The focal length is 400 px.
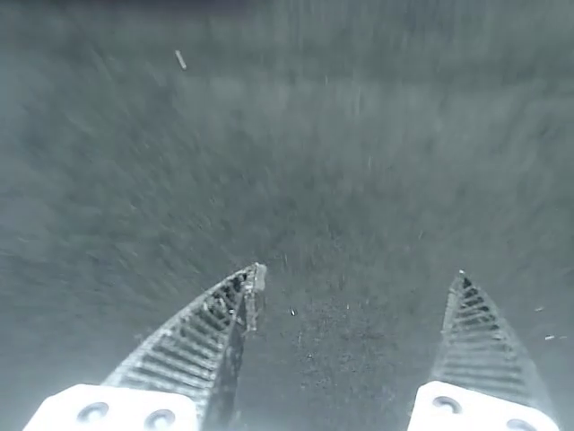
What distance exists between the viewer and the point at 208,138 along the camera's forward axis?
7.29 inches

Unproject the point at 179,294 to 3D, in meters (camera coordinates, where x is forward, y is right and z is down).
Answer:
(0.179, -0.052, 0.035)

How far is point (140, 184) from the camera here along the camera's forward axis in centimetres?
18.5

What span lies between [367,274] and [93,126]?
0.142 m

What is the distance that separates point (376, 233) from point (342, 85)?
0.069m

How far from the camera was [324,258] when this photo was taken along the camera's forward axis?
0.582ft

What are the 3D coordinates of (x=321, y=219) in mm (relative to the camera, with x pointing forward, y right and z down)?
(179, 11, 2)

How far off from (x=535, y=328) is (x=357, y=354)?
76mm

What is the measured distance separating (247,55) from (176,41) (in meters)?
0.034

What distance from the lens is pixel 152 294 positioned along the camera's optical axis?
180 mm

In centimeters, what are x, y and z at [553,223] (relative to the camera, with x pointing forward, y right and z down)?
(17.4, 11.0, 0.3)

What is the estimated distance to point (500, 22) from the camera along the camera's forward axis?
183 mm

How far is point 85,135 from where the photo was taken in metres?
0.188

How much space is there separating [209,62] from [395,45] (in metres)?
0.086

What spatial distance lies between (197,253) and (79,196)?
61 millimetres

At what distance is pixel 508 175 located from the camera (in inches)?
6.96

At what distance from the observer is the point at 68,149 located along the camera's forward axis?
0.616 feet

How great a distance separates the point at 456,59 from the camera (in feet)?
0.599
